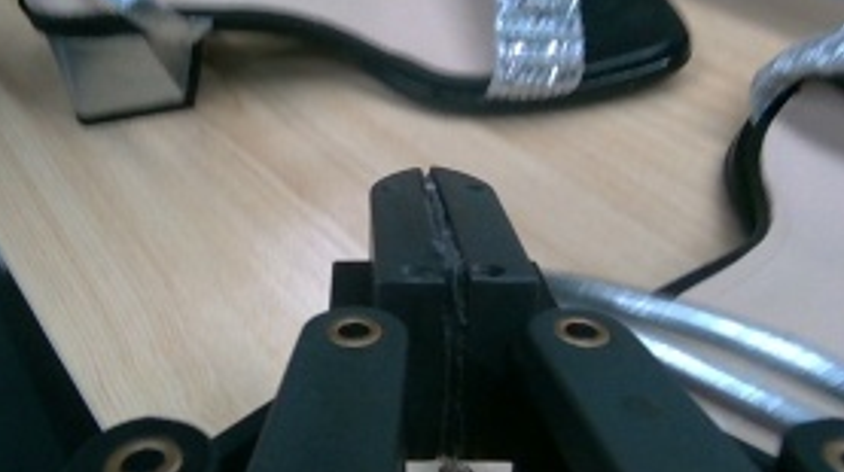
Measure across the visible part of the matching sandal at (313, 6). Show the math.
True span ~ 23.4 cm
Opposite edges: (22, 6), (668, 6)
Apparent span = 668 - 22 = 646 px
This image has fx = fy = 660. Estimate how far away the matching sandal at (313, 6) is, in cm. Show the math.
Depth = focal length * true span / apparent span = 660 * 23.4 / 646 = 23.9 cm
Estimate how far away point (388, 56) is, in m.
0.241
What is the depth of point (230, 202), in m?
0.228
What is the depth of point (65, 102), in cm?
27.8
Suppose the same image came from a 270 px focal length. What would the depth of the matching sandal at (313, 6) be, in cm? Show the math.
Depth = focal length * true span / apparent span = 270 * 23.4 / 646 = 9.8 cm
